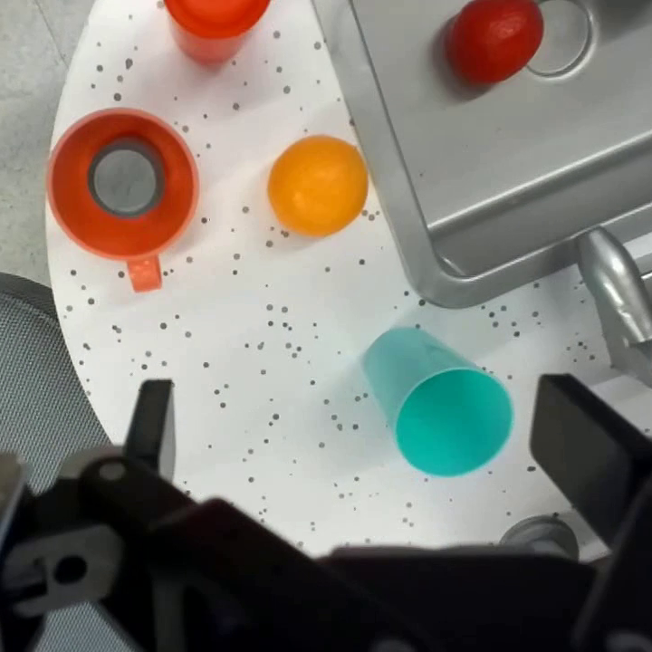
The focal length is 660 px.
1. Looking from the camera, where would a wedge on the teal cup near <454, 421> stop it from drifting sideways into the orange cup near <72, 204>, right or left?
Left.
2. To keep the orange ball-like fruit near <317, 186> from colliding with the orange cup near <72, 204>, which sideways direction in the image should it not be moved, left or right?
Left.
3. In an unmirrored copy of the camera image, which side of the teal cup near <454, 421> would the orange ball-like fruit near <317, 186> appear on: left or right?
Left.
